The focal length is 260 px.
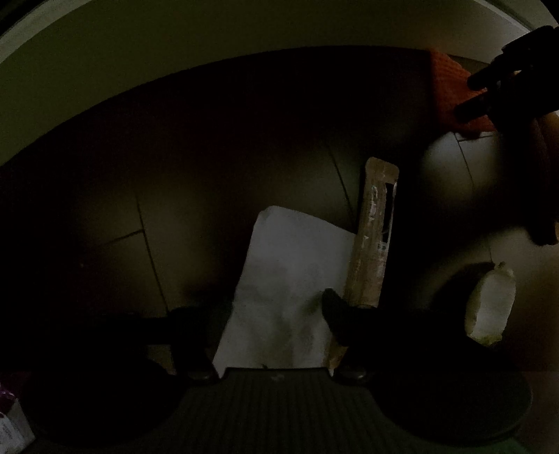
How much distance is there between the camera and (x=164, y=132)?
156 millimetres

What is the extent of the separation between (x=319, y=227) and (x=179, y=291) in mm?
97

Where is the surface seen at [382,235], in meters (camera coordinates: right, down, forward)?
(0.068, 0.002, 0.167)

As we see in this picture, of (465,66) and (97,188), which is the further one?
(465,66)

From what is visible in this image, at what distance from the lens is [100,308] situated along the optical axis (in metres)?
0.142

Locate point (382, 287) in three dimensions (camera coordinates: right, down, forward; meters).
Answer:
(0.071, 0.039, 0.171)

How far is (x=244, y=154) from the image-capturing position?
0.538 feet

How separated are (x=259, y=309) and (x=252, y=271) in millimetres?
24

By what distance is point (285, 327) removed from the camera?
156mm

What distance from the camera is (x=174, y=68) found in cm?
15.6

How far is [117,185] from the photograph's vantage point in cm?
14.9

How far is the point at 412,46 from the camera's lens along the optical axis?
193 millimetres

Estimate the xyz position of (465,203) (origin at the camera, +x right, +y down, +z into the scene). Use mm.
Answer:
(164, -25, 192)

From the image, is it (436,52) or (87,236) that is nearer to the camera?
(87,236)

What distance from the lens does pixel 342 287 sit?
16.5 cm

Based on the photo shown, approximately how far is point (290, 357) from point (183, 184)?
0.422 feet

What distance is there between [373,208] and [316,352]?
102mm

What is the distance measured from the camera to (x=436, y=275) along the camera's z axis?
18.0 cm

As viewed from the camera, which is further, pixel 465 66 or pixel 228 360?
pixel 465 66

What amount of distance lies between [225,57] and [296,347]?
21.2 cm
